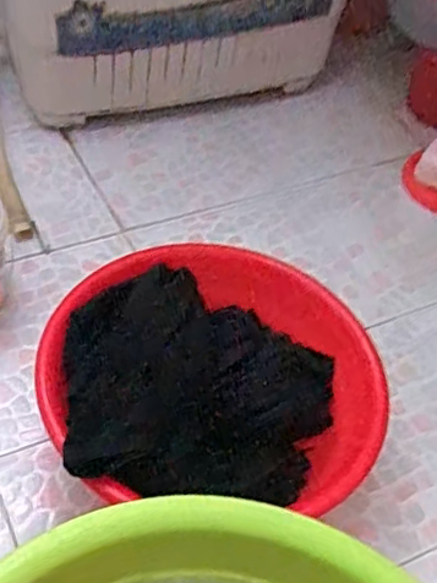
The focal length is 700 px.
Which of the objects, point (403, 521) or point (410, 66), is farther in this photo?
point (410, 66)

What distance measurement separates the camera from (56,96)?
1133mm

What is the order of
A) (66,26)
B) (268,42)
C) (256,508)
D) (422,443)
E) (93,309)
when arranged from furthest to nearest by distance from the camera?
(268,42) > (66,26) > (422,443) > (93,309) > (256,508)

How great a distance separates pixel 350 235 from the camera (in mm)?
1114

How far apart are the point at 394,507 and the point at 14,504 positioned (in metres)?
0.439

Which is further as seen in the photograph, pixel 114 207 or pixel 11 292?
pixel 114 207

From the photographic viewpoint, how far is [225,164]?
116.9cm

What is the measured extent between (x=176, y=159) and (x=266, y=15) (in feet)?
0.865

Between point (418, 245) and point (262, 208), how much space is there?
24.2cm

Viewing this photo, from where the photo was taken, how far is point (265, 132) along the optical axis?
122.3cm

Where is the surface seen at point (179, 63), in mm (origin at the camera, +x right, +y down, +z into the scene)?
(-65, -369, 1161)

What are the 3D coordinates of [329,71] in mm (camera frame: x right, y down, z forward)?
(193, -384, 1278)

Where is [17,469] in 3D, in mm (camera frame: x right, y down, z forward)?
(-232, 206, 788)

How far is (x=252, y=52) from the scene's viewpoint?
1190 mm

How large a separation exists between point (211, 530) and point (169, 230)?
0.574 m

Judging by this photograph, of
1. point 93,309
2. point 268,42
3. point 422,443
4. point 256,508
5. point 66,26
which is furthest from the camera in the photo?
point 268,42

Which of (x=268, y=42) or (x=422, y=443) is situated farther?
(x=268, y=42)

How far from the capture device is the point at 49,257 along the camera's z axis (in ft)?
3.298

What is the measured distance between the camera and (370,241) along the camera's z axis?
1112 mm

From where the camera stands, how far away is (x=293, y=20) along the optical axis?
1175 mm

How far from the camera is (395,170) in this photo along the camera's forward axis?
3.965ft

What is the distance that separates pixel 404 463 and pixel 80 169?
2.130ft

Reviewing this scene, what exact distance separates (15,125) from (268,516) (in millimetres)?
789
